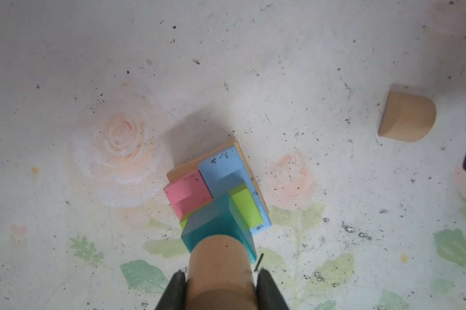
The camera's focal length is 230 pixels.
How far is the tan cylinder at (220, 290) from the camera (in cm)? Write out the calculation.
Physical size ≈ 2.6 cm
Edges: (187, 288), (255, 294)
Apparent size = sqrt((255 - 187)^2 + (294 - 288)^2) = 68 px
Distance from the camera = focal length * physical size / apparent size = 230 * 2.6 / 68 = 8.8 cm
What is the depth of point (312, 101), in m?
0.190
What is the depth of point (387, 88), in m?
0.187
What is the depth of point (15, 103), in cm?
19.6
